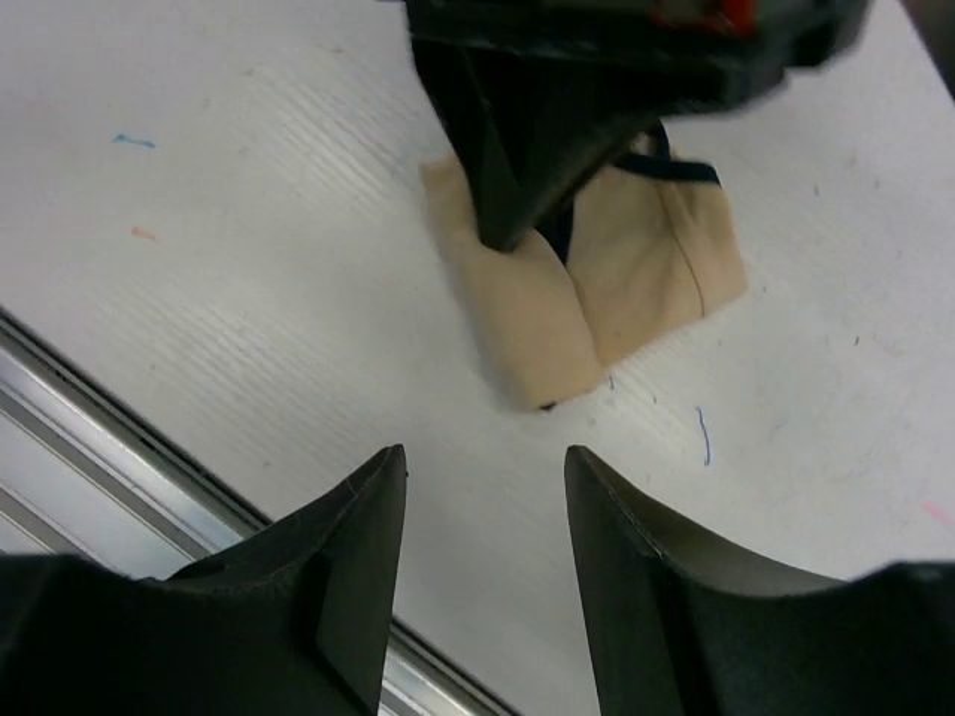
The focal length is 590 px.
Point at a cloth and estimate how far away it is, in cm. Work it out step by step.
Location: (637, 261)
Endpoints: (462, 293), (727, 205)
Span in pixels = sqrt((727 - 462)^2 + (293 - 205)^2) = 279 px
Real span: about 10.4 cm
Depth = focal length * real span / span in pixels = 590 * 10.4 / 279 = 22.0 cm
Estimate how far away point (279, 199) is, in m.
0.229
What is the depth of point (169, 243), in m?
0.226
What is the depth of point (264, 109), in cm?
23.0
